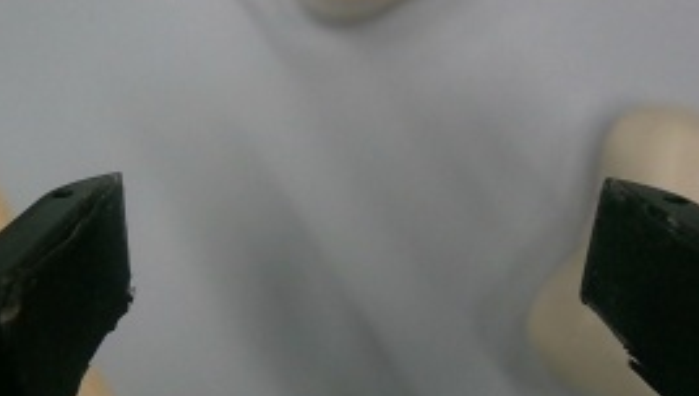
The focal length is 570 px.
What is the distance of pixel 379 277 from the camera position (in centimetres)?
19.1

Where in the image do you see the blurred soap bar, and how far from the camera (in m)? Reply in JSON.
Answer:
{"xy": [695, 173], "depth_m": 0.179}

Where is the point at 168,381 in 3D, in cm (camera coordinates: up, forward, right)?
(-5.8, 17.7, -5.8)

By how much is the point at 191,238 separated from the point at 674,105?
179 mm

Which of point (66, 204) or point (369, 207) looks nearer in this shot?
point (66, 204)

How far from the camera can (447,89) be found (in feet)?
0.683

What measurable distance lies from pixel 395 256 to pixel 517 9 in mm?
106

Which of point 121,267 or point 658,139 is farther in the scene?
point 658,139

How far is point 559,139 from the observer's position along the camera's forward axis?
20.8cm

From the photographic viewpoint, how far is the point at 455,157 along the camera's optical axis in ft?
0.665

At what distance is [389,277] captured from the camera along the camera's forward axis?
0.629 ft

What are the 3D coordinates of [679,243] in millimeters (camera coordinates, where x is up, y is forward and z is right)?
(-6, 78, 43)

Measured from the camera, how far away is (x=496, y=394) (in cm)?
18.7

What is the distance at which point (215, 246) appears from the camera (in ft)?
0.617

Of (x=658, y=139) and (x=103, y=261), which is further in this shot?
(x=658, y=139)

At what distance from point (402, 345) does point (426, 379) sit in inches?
0.50

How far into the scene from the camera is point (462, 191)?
20.0cm
